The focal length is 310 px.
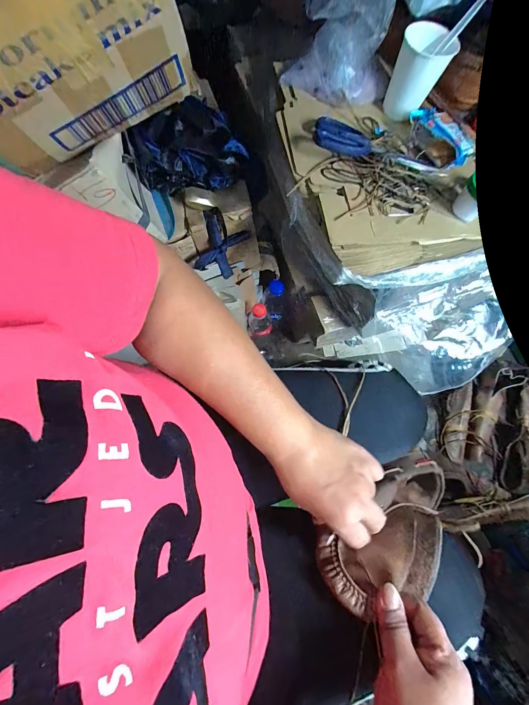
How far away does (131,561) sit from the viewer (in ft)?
0.454

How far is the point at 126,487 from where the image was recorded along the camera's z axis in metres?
0.142

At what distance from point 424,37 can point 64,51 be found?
0.429m

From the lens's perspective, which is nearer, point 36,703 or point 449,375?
point 36,703

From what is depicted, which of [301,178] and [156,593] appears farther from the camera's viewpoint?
[301,178]

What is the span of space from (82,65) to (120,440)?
35.3 centimetres

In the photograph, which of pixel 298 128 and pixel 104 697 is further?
pixel 298 128

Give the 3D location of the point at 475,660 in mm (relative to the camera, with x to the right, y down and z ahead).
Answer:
(396, 579, 588)

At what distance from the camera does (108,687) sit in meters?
0.119

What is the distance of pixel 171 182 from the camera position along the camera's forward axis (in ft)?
1.661

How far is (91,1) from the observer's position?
24.8 centimetres

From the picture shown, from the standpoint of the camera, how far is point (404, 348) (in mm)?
479

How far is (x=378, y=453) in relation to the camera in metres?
0.381

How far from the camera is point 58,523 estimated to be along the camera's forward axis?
12.2cm

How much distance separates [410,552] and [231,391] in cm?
24.5

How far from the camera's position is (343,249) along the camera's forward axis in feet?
1.297

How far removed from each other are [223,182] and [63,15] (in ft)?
0.951

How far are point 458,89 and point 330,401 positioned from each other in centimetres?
50.2

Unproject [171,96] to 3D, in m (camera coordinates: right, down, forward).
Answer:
(-0.109, -0.300, 0.364)

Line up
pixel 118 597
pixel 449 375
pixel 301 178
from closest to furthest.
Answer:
1. pixel 118 597
2. pixel 301 178
3. pixel 449 375

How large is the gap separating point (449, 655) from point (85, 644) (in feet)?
0.872

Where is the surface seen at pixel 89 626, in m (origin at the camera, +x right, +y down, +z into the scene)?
(-0.068, 0.107, 0.122)

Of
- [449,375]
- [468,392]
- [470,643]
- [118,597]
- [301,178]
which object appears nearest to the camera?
[118,597]
